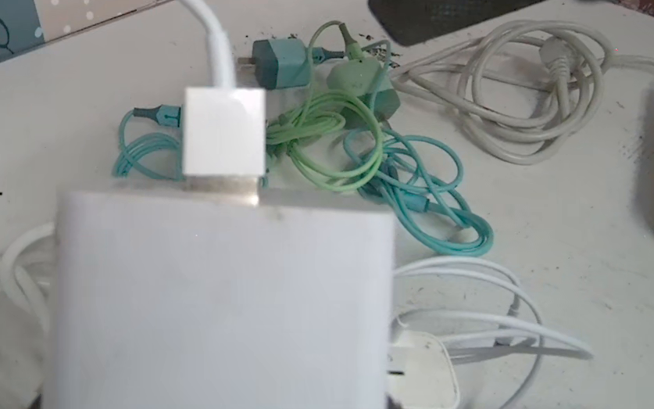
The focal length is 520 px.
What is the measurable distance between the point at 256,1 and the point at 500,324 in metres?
0.395

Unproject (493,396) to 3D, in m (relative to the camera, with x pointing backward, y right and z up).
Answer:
(-0.299, 0.074, -0.083)

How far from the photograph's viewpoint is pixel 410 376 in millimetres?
195

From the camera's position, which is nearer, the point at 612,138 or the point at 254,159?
the point at 254,159

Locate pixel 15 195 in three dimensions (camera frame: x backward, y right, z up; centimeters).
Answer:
(-32.6, -21.2, 0.4)

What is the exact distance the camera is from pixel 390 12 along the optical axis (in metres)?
0.131

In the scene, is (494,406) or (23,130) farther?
(23,130)

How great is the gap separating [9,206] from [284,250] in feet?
1.047

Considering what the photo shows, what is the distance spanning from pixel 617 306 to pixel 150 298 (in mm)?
335

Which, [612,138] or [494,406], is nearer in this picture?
[494,406]

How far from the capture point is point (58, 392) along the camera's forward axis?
0.070m

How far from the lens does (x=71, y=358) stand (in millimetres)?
69

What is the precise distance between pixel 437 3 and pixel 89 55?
0.412 meters

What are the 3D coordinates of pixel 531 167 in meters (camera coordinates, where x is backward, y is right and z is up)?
(-0.427, 0.141, 0.029)

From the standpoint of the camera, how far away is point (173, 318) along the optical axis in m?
0.071

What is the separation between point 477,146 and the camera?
1.429 feet

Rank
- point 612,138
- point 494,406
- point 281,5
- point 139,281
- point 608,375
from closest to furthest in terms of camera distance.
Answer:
point 139,281 < point 494,406 < point 608,375 < point 612,138 < point 281,5

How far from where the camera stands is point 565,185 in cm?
41.9

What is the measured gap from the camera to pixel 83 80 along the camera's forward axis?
424mm

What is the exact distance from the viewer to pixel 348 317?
0.077 m

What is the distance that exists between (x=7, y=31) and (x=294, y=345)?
52.2 centimetres

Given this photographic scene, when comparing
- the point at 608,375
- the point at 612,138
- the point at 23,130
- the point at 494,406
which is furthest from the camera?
the point at 612,138
